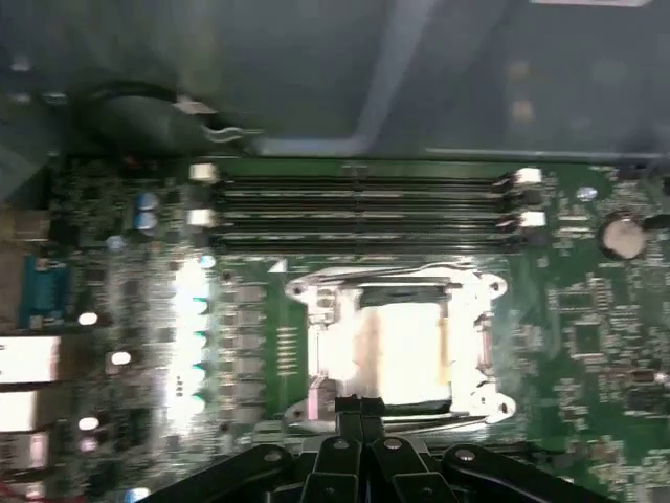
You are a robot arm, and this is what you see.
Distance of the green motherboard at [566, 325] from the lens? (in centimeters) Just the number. 20.1
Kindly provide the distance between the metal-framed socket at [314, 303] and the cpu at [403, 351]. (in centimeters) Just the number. 4.5
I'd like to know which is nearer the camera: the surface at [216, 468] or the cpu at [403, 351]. surface at [216, 468]
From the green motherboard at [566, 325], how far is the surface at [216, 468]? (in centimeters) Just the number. 17.7
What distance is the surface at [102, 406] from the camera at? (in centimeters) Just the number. 17.9
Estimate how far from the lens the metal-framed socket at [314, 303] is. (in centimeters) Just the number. 19.0
